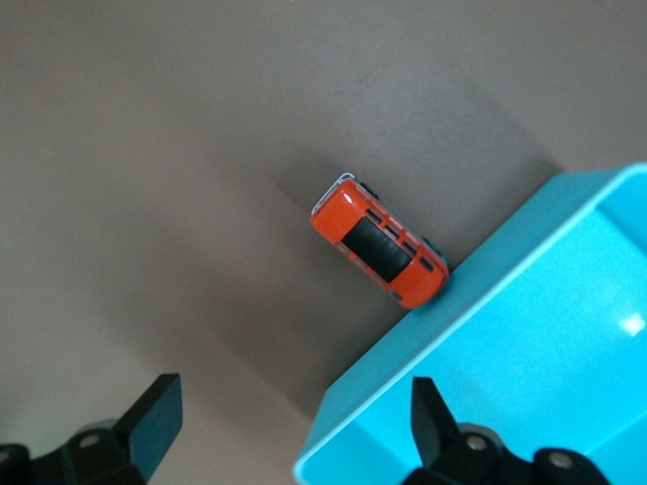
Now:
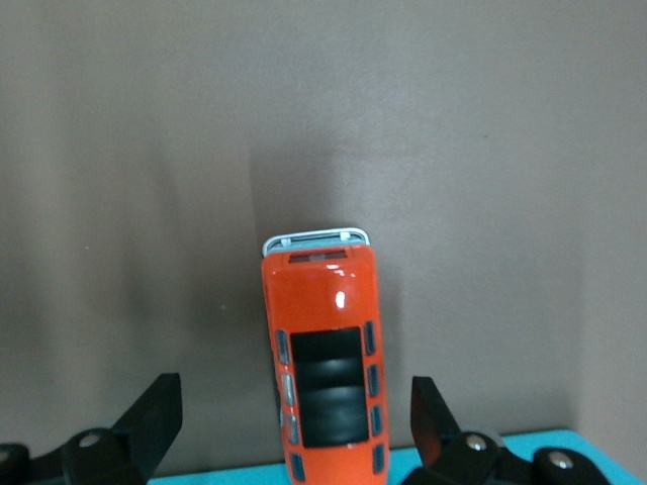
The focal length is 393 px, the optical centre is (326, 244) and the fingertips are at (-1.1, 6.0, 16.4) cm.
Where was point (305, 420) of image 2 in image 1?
[378, 270]
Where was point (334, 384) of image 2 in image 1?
[375, 245]
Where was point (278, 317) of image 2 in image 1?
[333, 241]
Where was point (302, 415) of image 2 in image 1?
[375, 269]
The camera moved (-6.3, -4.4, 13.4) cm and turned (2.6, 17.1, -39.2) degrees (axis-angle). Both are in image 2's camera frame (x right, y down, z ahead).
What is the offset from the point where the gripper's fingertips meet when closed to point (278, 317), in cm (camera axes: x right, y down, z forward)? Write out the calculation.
Same point in image 1: (333, 241)
Lens distortion: small
Corrected for the turn = (333, 241) rotated by (-2.6, -17.1, 39.2) degrees = (216, 223)
Shift in y = 223 - 317 = -94 px
Pixels from centre = 223 - 244 = -21 px
Depth = (focal length · move down - pixels from centre · move ahead) / shift = (393 · (-4.4) - (-21) · 13.4) / (-94) = (-1729.2 - (-281.4)) / (-94) = -1447.8 / (-94) = 15.4 cm
Right of the camera = (x - centre x) · depth / focal length = (278 - 326) · 15.4 / 393 = -1.9 cm
Down from the camera = (y - centre y) · depth / focal length = (317 - 244) · 15.4 / 393 = 2.9 cm
Offset = (right, down, depth) - fingertips = (-1.9, 2.9, 15.4) - (-1.1, 6.0, 16.4) = (-0.8, -3.1, -1.0) cm
Between the fingers? no
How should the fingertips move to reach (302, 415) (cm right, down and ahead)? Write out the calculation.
Same point in image 1: (375, 269)
Lens distortion: small
Corrected for the turn = (375, 269) rotated by (-2.6, -17.1, 39.2) degrees = (232, 273)
Shift in y = 273 - 415 = -142 px
Pixels from centre = 273 - 244 = 29 px
Depth = (focal length · move down - pixels from centre · move ahead) / shift = (393 · (-4.4) - 29 · 13.4) / (-142) = (-1729.2 - 388.6) / (-142) = -2117.8 / (-142) = 14.9 cm
Right of the camera = (x - centre x) · depth / focal length = (302 - 326) · 14.9 / 393 = -0.9 cm
Down from the camera = (y - centre y) · depth / focal length = (415 - 244) · 14.9 / 393 = 6.5 cm
Offset = (right, down, depth) - fingertips = (-0.9, 6.5, 14.9) - (-1.1, 6.0, 16.4) = (0.2, 0.5, -1.5) cm
Between the fingers? yes
